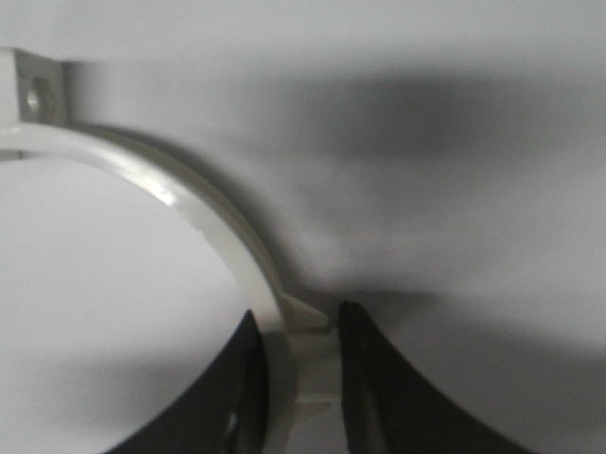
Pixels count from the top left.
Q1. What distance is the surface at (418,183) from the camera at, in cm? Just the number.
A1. 11.5

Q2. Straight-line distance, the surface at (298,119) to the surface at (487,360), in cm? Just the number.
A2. 7.9

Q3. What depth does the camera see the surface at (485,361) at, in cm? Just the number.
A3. 12.2

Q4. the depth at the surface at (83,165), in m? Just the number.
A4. 0.113

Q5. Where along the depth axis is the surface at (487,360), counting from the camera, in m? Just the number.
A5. 0.122

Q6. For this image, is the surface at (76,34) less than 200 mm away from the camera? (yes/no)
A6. Yes

